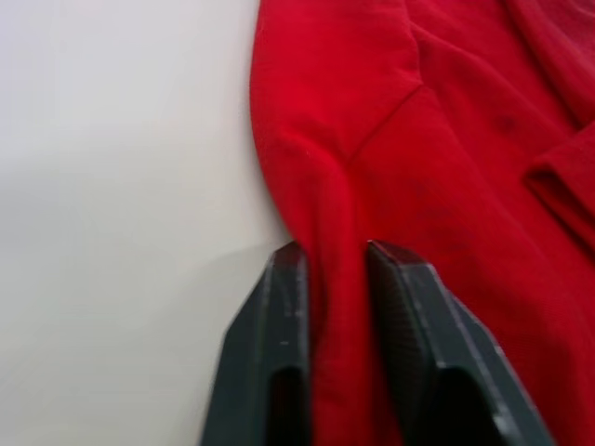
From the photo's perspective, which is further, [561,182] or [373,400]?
[561,182]

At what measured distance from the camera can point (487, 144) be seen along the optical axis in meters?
0.125

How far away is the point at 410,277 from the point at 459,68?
4.06 inches

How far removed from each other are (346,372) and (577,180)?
0.099m

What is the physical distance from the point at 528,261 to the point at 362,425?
0.060m

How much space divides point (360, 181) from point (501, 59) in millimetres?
98

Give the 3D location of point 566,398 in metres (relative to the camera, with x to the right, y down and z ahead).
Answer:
(0.055, 0.036, 0.074)

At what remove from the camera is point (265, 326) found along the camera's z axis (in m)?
0.064

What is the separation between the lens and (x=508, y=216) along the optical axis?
10.2 cm

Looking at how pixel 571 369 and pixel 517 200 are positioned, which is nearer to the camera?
pixel 571 369

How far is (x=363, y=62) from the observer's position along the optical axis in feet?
0.427

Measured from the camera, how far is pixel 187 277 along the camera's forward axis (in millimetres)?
97

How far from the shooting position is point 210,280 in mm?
98

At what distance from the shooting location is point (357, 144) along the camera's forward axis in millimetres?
112

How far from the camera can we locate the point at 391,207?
0.103 meters

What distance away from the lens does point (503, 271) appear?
0.297 ft

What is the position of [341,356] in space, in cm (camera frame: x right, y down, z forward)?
(0.9, 2.7, 7.3)

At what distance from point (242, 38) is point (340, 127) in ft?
0.207

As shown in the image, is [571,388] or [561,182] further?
[561,182]

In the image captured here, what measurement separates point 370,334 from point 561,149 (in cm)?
9.7

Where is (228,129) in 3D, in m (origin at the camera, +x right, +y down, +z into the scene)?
(-0.023, -0.031, 0.123)
